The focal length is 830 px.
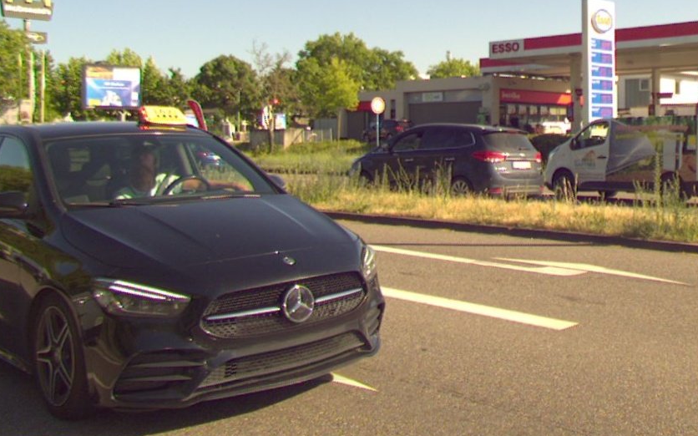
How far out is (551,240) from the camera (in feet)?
33.7

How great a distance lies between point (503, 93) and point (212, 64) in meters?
31.0

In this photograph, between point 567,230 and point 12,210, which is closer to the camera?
point 12,210

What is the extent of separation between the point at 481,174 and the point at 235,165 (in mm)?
9089

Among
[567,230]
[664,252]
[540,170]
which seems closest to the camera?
[664,252]

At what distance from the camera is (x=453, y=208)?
487 inches

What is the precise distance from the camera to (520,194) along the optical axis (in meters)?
14.1

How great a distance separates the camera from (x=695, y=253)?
29.1 ft

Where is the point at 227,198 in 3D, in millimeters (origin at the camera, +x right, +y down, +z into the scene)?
(-749, -130, 5545)

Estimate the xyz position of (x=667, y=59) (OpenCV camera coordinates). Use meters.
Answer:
(17.60, -8.36, 43.59)

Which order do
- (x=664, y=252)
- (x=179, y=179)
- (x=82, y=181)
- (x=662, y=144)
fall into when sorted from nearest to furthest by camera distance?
1. (x=179, y=179)
2. (x=82, y=181)
3. (x=664, y=252)
4. (x=662, y=144)

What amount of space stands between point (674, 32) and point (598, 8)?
8003 millimetres

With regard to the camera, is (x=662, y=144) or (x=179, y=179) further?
(x=662, y=144)

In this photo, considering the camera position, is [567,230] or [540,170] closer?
[567,230]

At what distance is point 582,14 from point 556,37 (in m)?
11.7

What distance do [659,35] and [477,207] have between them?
28.3m

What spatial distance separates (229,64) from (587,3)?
48998 mm

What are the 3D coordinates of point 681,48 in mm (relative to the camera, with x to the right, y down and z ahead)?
(16056, -7850, 37888)

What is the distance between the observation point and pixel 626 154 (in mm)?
17813

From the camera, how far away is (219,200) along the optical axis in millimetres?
5662

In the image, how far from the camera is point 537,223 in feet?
35.4

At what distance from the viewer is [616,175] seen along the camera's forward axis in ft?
59.3

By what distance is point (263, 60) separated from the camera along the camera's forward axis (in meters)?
47.4
